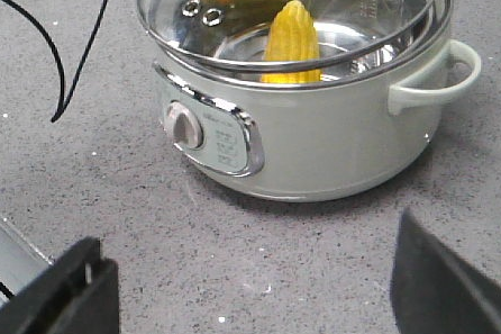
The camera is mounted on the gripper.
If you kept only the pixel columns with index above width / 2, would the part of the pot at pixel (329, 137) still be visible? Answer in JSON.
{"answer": "yes"}
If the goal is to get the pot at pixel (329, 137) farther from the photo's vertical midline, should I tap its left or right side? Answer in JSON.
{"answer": "left"}
